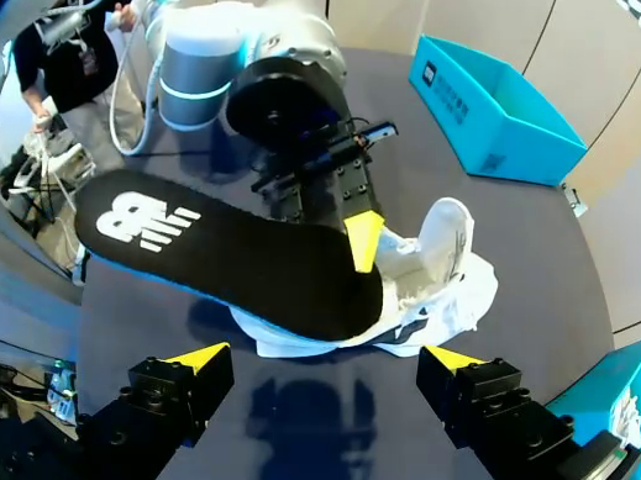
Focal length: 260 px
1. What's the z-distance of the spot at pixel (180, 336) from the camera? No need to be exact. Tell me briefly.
Maybe 26 centimeters.
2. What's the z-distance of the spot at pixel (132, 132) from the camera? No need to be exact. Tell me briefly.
Maybe 43 centimeters.
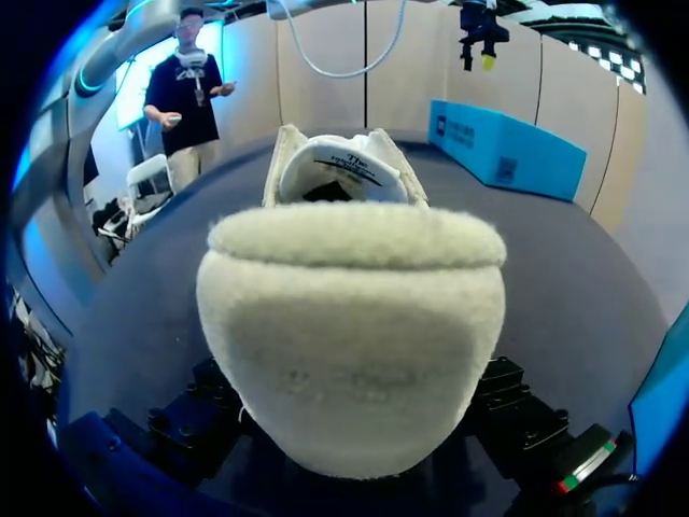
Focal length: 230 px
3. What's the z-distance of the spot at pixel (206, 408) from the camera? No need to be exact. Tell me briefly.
Maybe 5 centimeters.
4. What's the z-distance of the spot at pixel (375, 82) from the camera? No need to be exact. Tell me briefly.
Maybe 119 centimeters.
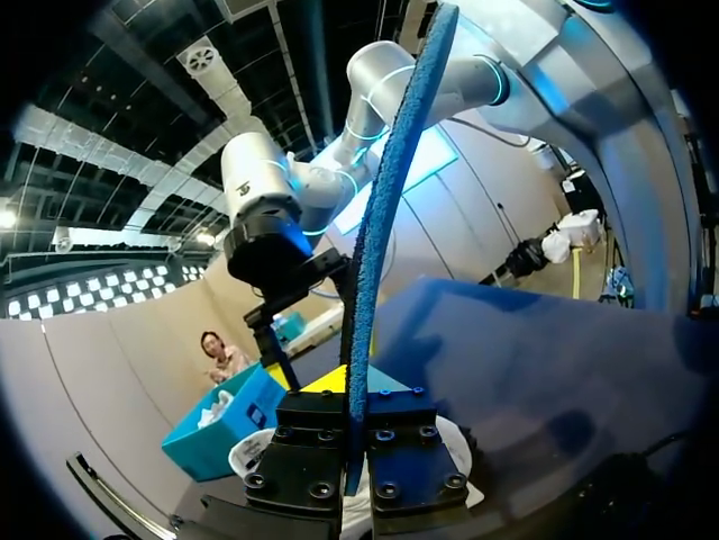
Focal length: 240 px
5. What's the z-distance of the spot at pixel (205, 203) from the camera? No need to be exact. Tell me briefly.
Maybe 498 centimeters.
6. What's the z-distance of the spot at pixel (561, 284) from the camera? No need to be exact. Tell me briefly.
Maybe 134 centimeters.
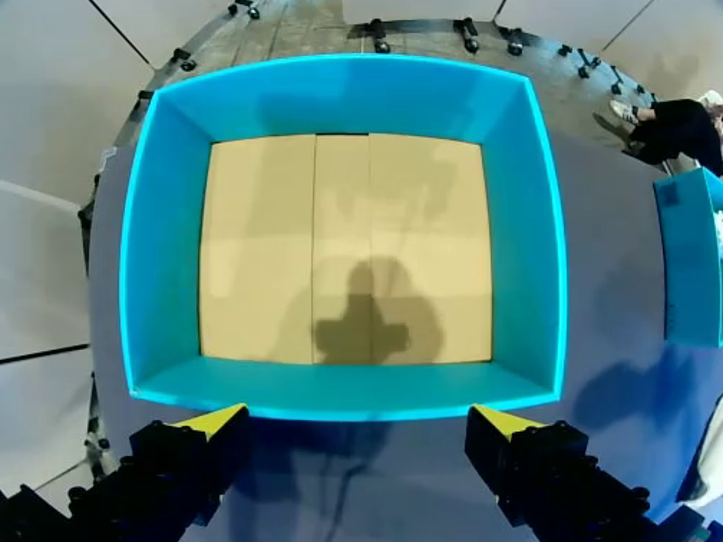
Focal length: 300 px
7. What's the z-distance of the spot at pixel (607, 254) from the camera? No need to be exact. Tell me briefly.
Maybe 35 centimeters.
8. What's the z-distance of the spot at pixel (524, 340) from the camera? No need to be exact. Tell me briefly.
Maybe 26 centimeters.
